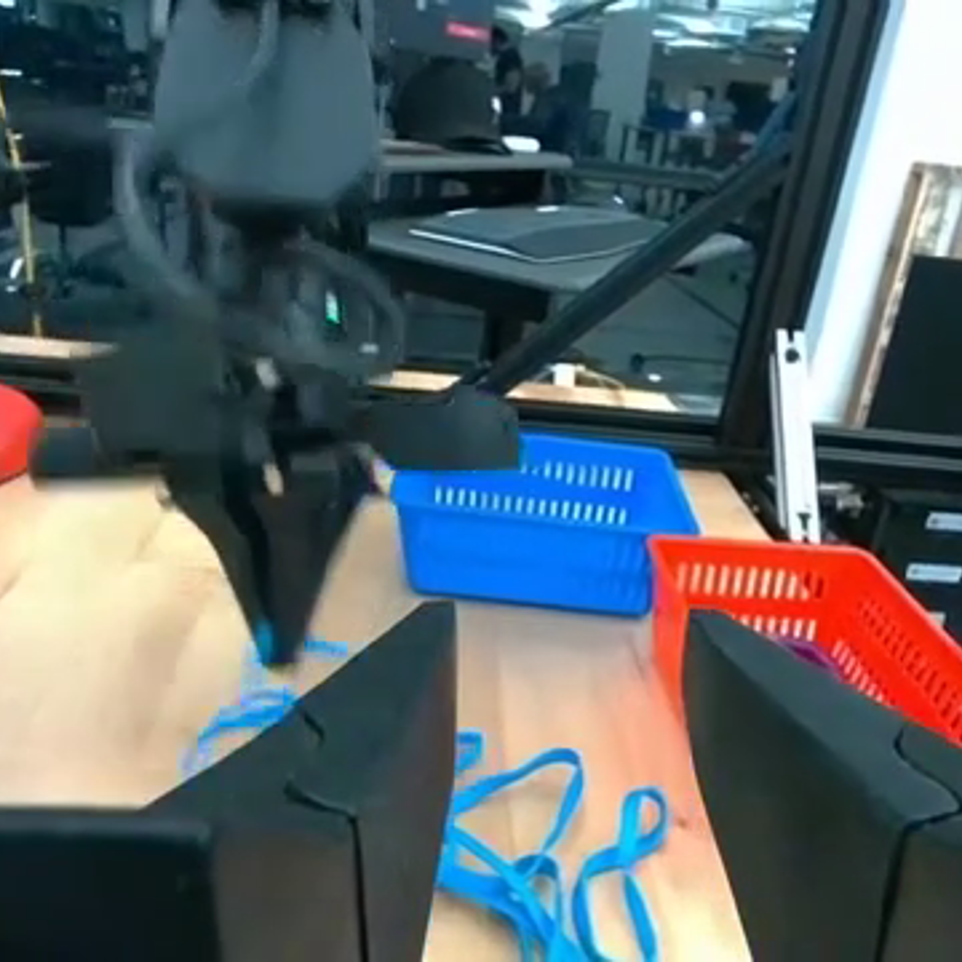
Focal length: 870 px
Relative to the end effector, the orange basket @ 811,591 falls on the right.
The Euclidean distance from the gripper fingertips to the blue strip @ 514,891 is 21 cm.
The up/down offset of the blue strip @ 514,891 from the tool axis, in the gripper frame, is 17 cm down.
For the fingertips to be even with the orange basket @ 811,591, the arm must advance 29 cm.
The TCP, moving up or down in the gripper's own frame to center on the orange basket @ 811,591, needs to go 14 cm down.
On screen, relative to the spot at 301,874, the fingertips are higher.
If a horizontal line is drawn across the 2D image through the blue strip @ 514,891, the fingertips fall above it.
